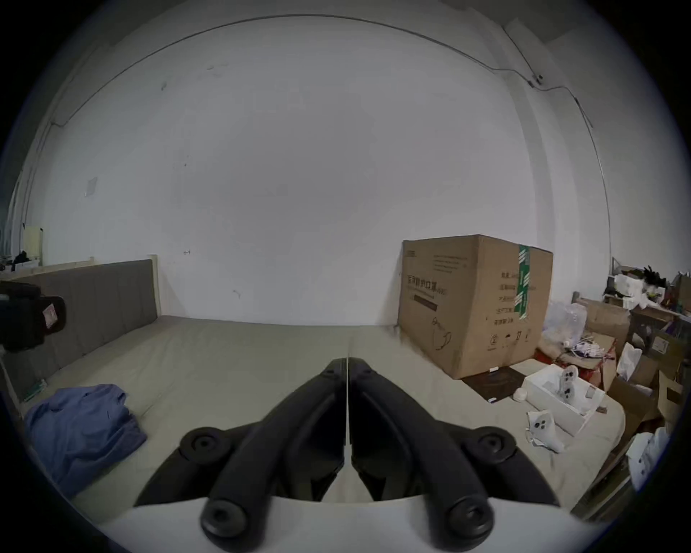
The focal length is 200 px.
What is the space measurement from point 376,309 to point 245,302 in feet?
2.441

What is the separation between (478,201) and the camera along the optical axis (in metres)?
1.152

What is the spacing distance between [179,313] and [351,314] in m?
1.083

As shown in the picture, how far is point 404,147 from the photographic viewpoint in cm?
103.5

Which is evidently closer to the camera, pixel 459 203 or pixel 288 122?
pixel 288 122

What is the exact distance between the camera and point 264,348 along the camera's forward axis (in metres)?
0.777

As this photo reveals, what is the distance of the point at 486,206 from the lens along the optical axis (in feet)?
3.828

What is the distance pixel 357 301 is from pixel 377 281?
16.0 cm

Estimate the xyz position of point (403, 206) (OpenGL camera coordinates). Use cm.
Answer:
(33.1, 40.0, -109.7)

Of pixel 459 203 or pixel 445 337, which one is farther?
pixel 459 203

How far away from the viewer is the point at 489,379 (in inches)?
21.78

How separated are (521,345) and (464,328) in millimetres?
363

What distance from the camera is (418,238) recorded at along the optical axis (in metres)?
1.135

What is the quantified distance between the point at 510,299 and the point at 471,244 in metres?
0.258

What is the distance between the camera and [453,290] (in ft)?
2.193

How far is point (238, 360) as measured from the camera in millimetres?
644

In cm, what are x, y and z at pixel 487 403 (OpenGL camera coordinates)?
(42.2, -37.4, -43.5)

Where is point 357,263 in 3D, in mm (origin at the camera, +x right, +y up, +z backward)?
(65, 74, -1113)

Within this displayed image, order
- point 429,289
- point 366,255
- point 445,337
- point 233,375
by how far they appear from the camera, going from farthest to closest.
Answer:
1. point 366,255
2. point 429,289
3. point 445,337
4. point 233,375

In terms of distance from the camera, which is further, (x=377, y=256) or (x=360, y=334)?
(x=377, y=256)

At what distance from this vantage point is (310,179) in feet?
3.322

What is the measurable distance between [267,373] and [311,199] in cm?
85.3

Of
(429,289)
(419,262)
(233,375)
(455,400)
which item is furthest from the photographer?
(419,262)
